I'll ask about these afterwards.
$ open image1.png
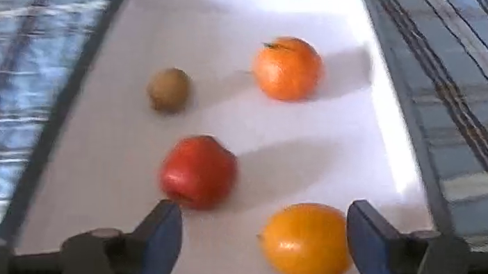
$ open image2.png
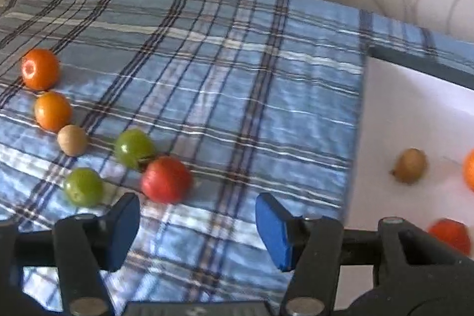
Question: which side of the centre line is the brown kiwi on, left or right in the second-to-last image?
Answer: Left

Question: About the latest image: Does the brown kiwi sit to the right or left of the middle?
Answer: Right

